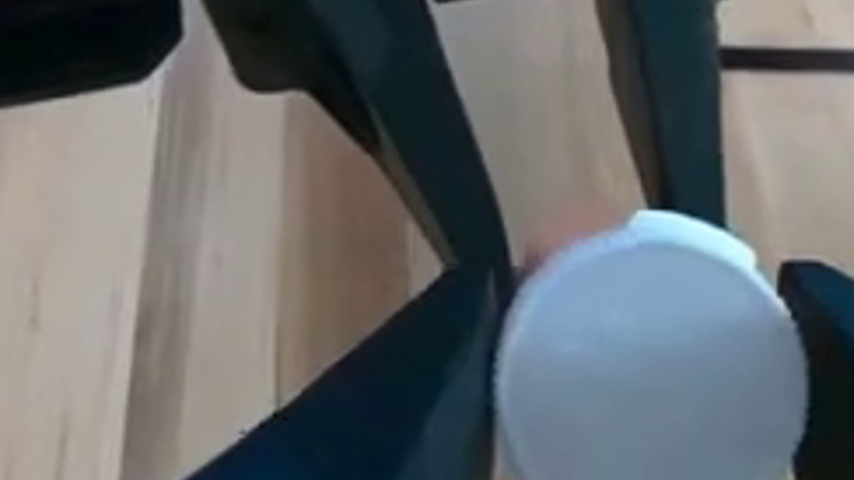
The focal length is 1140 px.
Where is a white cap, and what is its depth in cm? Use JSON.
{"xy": [652, 352], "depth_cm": 9.6}
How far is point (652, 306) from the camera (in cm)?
9.6
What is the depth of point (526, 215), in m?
0.41
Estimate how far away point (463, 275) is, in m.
0.10
